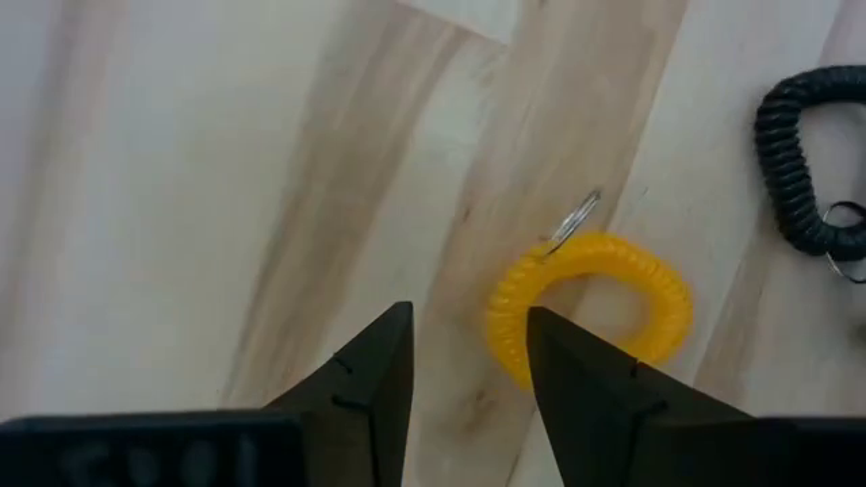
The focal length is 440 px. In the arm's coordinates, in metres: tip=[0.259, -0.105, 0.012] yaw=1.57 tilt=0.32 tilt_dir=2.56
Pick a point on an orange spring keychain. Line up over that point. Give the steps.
Orange spring keychain: at (570, 256)
Spot straight below the gripper: (468, 316)
Gap right in the image ≈ 0.025 m
Gap up in the image ≈ 0.016 m
Image right, in the arm's axes = (cos(yaw), sin(yaw)) = (cos(1.57), sin(1.57)) = (0.001, 1.000)
Image up, in the arm's axes = (-sin(yaw), cos(yaw)) = (-1.000, 0.001)
Move = gap right · image right + gap up · image up = 0.025 · (0.001, 1.000) + 0.016 · (-1.000, 0.001) = (-0.016, 0.025) m
New position = tip + move = (0.259, -0.105) + (-0.016, 0.025) = (0.243, -0.080) m
Distance to move = √((-0.016)² + 0.025²) = 0.030 m
Lined up already (within 0.02 m)? 0.030 ≥ 0.02, so no
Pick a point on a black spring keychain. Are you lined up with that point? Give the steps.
Black spring keychain: at (828, 85)
Spot straight below the gripper: (468, 316)
Gap right in the image ≈ 0.096 m
Gap up in the image ≈ 0.061 m
Image right, in the arm's axes = (cos(yaw), sin(yaw)) = (cos(1.57), sin(1.57)) = (0.001, 1.000)
Image up, in the arm's axes = (-sin(yaw), cos(yaw)) = (-1.000, 0.001)
Move = gap right · image right + gap up · image up = 0.096 · (0.001, 1.000) + 0.061 · (-1.000, 0.001) = (-0.061, 0.096) m
New position = tip + move = (0.259, -0.105) + (-0.061, 0.096) = (0.198, -0.009) m
Distance to move = √((-0.061)² + 0.096²) = 0.114 m
Lined up (within 0.02 m)? 0.114 ≥ 0.02, so no
